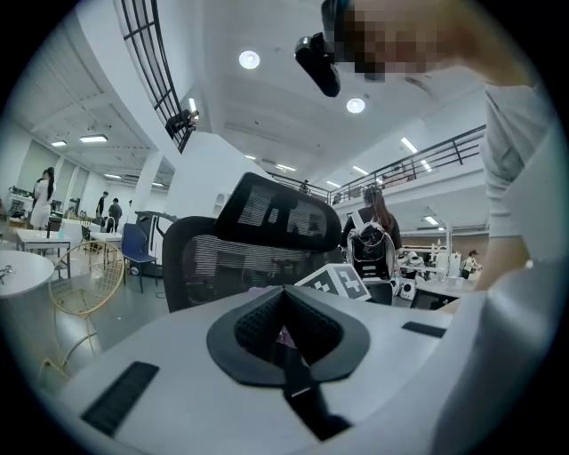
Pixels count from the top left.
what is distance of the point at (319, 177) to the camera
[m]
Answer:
Somewhere near 7.7 metres.
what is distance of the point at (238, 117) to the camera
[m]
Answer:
Approximately 4.7 metres.
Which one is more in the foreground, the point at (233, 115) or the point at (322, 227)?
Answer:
I'd say the point at (322, 227).
